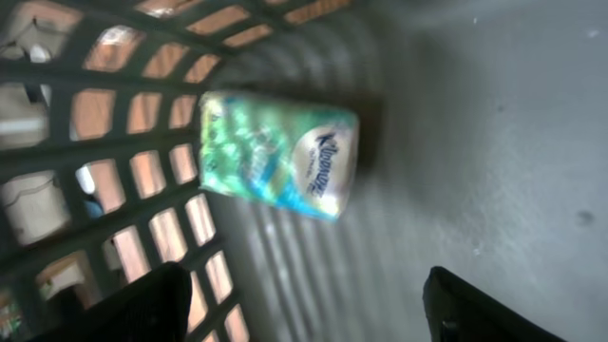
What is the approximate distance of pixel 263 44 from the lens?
0.153m

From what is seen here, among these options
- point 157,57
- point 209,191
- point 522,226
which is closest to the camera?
point 157,57

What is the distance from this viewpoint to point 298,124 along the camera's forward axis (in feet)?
0.455

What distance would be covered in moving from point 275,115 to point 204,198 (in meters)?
0.068

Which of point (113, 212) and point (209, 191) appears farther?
point (209, 191)

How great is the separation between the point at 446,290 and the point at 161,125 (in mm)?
138

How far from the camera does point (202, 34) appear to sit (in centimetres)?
12.9

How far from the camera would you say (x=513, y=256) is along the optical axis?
0.151 m

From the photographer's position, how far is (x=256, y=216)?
186mm

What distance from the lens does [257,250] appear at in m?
0.190

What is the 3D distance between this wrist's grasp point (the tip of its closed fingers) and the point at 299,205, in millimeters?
55

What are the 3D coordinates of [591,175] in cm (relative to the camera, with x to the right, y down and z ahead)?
(12.6, 0.1, 13.4)

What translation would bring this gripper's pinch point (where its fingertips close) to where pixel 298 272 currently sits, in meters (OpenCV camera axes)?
(-0.003, 0.027, 0.091)

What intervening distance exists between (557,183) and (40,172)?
0.684 ft

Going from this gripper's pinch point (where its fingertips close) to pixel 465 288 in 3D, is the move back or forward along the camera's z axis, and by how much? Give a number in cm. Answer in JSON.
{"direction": "back", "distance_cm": 1.8}

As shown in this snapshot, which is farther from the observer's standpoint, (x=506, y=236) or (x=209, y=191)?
(x=209, y=191)

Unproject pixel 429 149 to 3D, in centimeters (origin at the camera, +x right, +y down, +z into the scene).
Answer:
(6.0, -1.1, 15.0)

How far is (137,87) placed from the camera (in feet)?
0.420

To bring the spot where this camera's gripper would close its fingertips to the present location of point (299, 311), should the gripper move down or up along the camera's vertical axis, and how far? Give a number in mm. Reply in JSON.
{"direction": "down", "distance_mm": 53}

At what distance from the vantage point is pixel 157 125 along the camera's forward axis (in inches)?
5.76

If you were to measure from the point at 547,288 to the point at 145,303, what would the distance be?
0.579 ft

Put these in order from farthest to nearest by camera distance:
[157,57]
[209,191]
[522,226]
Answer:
[209,191]
[522,226]
[157,57]

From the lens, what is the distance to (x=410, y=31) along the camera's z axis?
140 millimetres

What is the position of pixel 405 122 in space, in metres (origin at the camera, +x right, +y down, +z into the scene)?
(0.049, -0.024, 0.150)

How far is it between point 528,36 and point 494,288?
0.395ft

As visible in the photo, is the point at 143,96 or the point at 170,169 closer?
the point at 143,96

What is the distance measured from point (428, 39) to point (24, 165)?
16.4 cm
